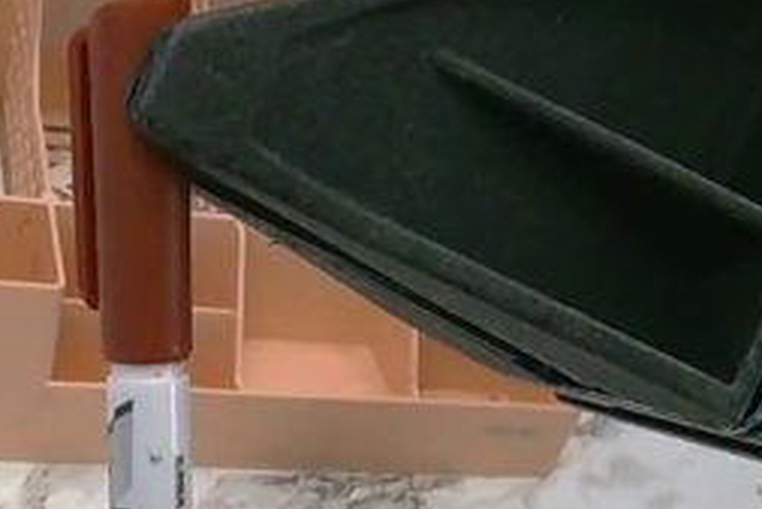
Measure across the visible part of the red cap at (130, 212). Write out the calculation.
Real span: about 4.1 cm
Edge pixels: (128, 1), (132, 363)
Span in the image = sqrt((132 - 128)^2 + (363 - 1)^2) = 362 px
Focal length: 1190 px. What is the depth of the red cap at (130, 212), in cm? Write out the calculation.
Distance from the camera = focal length * real span / span in the image = 1190 * 4.1 / 362 = 13.5 cm
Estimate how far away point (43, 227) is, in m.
0.483
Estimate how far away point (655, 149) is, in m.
0.148
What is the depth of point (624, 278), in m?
0.148
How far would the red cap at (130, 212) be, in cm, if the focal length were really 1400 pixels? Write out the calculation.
Distance from the camera = focal length * real span / span in the image = 1400 * 4.1 / 362 = 15.9 cm
